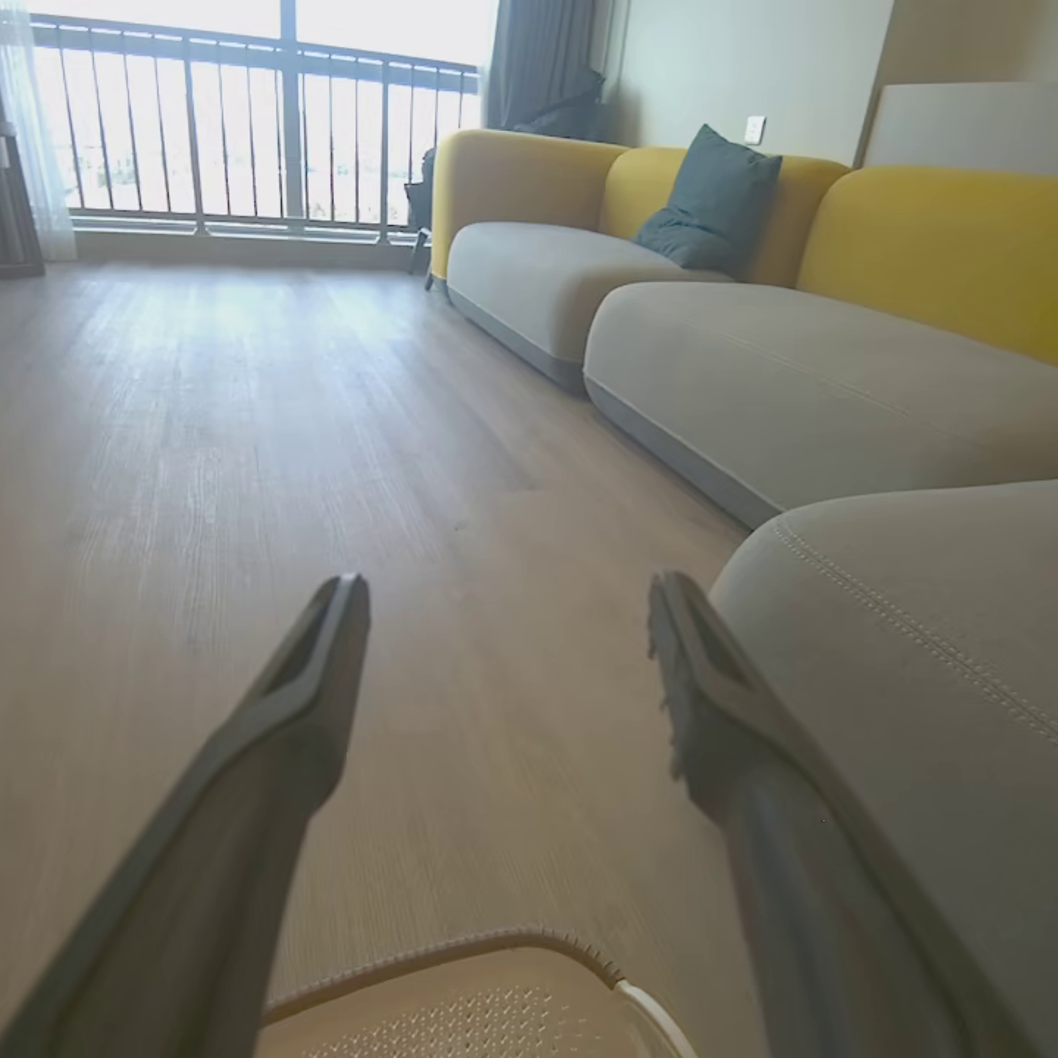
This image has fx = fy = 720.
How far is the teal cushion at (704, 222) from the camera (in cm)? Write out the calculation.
Physical size ≈ 33.3 cm
Endpoints: (683, 266), (744, 145)
Size in the image = √((744 - 683)² + (266 - 145)²) = 136 px
Distance = focal length × physical size / size in the image = 720 × 33.3 / 136 = 176.3 cm
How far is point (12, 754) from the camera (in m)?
0.727
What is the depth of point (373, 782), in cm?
74.2
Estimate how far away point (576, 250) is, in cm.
192.9
